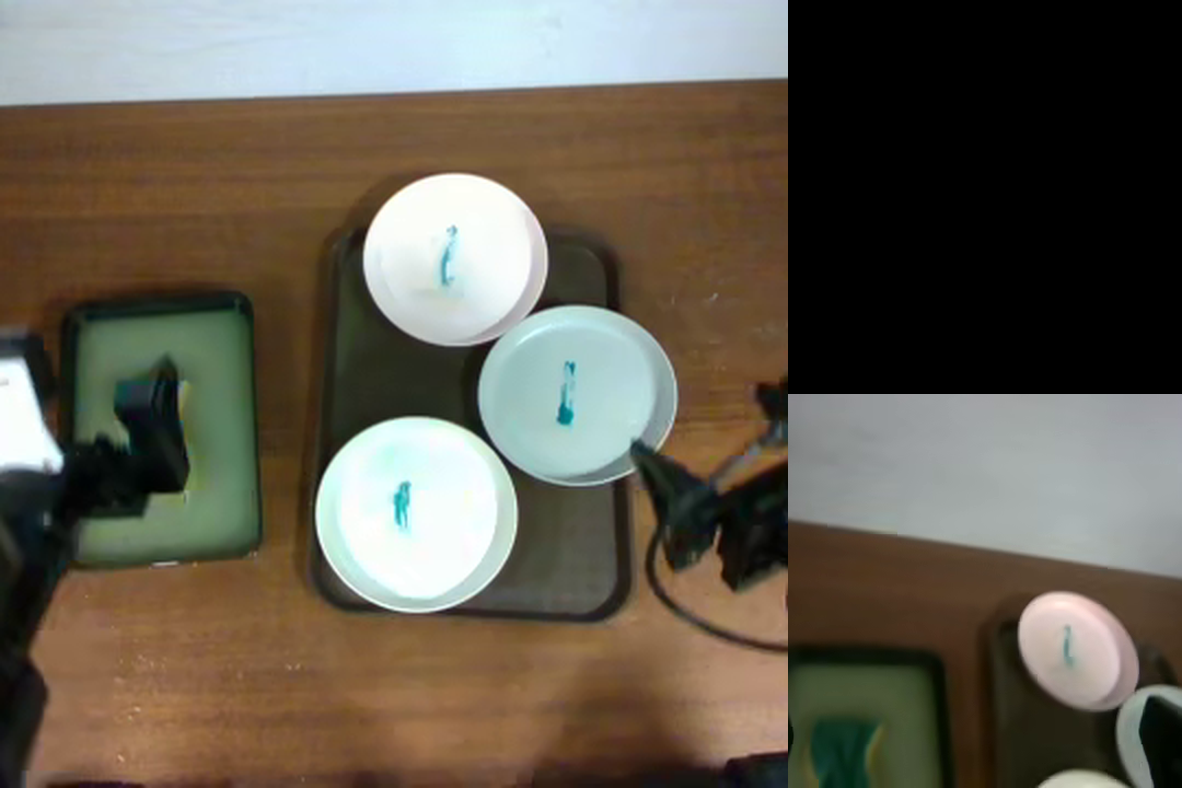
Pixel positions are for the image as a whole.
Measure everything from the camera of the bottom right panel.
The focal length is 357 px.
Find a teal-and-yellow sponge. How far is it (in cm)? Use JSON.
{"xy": [842, 744], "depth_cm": 34.6}
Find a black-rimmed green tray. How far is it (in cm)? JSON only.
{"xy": [859, 662], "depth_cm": 43.6}
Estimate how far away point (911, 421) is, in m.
0.50
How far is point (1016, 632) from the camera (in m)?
0.55
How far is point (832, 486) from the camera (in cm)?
56.2
